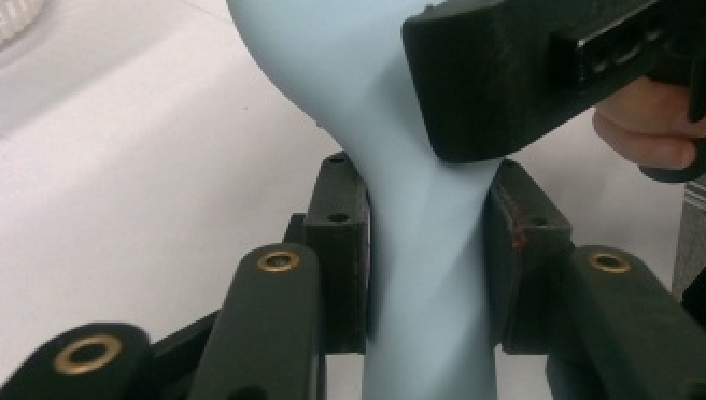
**Question:** Between the surface at (82, 220) and the surface at (196, 33), which is further from where the shot was taken?
**Answer:** The surface at (196, 33).

**Question:** Is the gap between the camera and the surface at (302, 340) smaller than 100 millimeters? (yes/no)
**Answer:** Yes.

**Question:** Compute the norm of the vector from the surface at (375, 325) to the surface at (82, 220). (Unit: mm)
**Answer:** 143 millimeters.

**Question:** Depth comparison between the surface at (590, 93) and the surface at (205, 72): which is farther?
**Answer:** The surface at (205, 72).

**Question:** Give an estimate of the distance between the surface at (590, 93) and the surface at (196, 33). (Unit: mm)
**Answer:** 233 millimeters.

